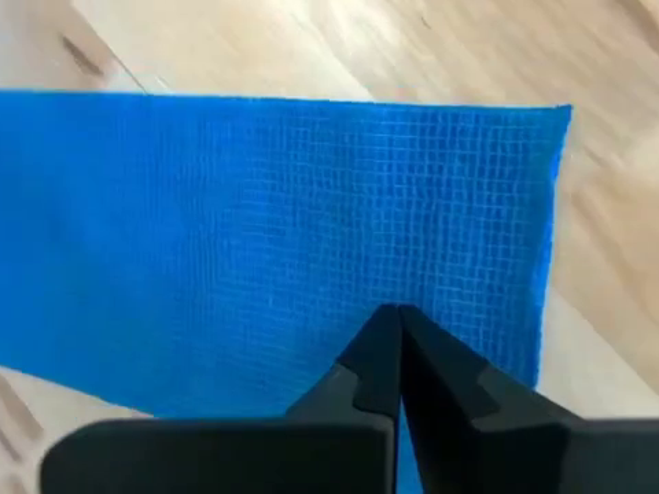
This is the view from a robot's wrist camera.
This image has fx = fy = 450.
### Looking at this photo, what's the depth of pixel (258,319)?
about 128mm

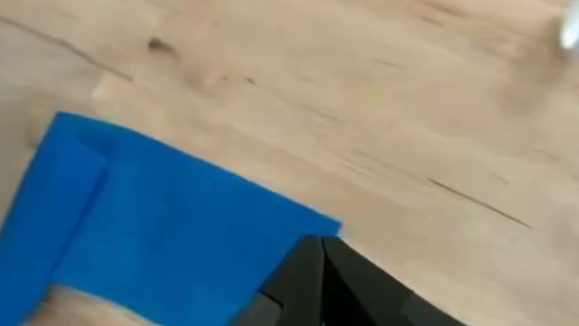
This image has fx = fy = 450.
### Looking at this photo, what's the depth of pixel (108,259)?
about 268mm

